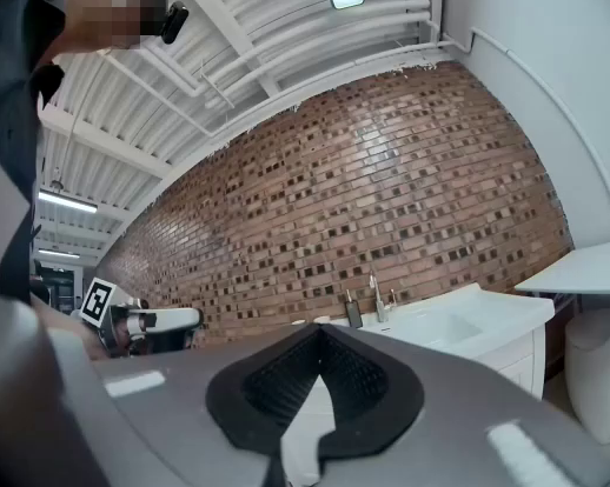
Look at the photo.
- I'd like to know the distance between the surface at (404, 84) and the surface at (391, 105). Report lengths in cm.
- 27.5 cm
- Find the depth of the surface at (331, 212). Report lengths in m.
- 1.017 m
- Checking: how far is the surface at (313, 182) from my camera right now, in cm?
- 108.9 cm
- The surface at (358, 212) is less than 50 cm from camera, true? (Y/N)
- N
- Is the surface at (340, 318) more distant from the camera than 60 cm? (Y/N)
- Y
